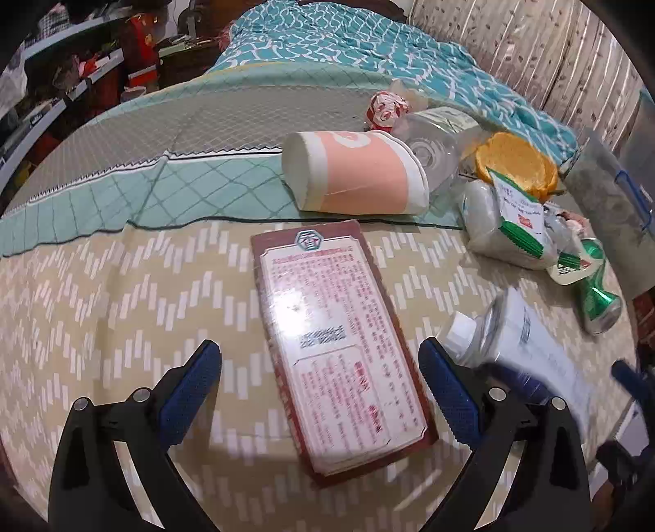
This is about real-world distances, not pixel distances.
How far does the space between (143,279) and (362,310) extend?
0.433 feet

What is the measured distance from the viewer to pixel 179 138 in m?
0.211

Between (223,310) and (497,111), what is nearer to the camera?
(223,310)

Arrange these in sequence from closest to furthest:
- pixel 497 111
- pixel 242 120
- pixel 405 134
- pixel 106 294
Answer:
pixel 106 294
pixel 405 134
pixel 242 120
pixel 497 111

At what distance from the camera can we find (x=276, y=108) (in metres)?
0.268

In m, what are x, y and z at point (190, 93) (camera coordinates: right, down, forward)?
(-0.223, -0.309, 0.300)

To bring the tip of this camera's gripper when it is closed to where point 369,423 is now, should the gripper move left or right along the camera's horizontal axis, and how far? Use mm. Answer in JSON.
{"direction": "right", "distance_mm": 21}

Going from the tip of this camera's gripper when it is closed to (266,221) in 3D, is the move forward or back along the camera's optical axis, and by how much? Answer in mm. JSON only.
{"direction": "forward", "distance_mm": 32}

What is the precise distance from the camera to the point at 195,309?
127 millimetres

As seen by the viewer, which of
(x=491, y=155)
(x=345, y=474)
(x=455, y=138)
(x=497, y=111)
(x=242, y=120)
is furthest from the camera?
(x=497, y=111)

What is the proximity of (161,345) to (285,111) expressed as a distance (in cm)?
29.0

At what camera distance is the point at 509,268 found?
0.574 feet

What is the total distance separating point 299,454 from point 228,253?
0.391 ft

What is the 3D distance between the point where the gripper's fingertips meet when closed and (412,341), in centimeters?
5.3

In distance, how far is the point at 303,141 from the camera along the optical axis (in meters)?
0.134

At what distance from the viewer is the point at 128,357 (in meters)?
0.106

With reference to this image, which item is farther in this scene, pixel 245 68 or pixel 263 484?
pixel 245 68

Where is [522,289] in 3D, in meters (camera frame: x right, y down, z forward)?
(0.174, 0.013, 0.167)

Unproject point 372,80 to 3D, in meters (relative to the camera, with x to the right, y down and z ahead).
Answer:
(0.094, -0.355, 0.350)

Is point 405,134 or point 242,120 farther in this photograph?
point 242,120

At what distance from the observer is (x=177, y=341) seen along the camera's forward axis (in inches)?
4.59

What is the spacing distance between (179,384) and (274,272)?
0.066 m

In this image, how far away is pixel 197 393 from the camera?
85 millimetres

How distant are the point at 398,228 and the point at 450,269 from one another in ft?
0.160

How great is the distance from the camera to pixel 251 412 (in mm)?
107

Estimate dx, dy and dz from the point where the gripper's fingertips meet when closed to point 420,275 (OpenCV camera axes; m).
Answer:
(0.066, -0.035, 0.027)

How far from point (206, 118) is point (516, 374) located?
0.366 metres
